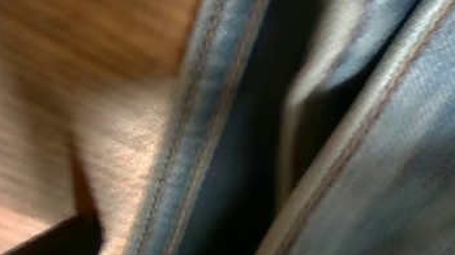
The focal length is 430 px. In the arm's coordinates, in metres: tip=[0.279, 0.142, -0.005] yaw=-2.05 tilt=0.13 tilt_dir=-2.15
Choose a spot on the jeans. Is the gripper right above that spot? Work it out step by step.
Jeans: at (437, 96)
Going straight down, the gripper lands at: (271, 211)
Offset right in the image: about 0.038 m
Offset up in the image: about 0.028 m
Image right, in the arm's axes = (cos(yaw), sin(yaw)) = (cos(-2.05), sin(-2.05)) = (-0.461, -0.887)
Image up, in the arm's axes = (-sin(yaw), cos(yaw)) = (0.887, -0.461)
Move = offset right * image right + offset up * image up = 0.038 * (-0.461, -0.887) + 0.028 * (0.887, -0.461) = (0.007, -0.047) m
Target = tip + move = (0.279, 0.142) + (0.007, -0.047) = (0.286, 0.095) m
Length of the move = sqrt(0.007^2 + (-0.047)^2) = 0.048 m
Lined up (within 0.02 m)? 0.048 >= 0.02, so no
